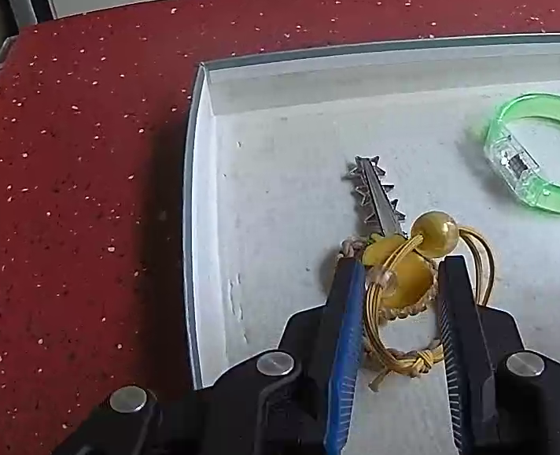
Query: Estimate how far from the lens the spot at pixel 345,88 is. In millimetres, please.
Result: 251 mm.
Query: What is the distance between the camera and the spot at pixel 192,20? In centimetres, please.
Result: 32.3 cm.
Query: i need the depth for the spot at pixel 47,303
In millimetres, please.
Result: 211 mm.
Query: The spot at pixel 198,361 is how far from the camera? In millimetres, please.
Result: 156 mm.
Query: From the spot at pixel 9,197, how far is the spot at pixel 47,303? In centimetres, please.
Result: 7.7 cm.
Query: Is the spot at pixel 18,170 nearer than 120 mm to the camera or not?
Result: Nope.
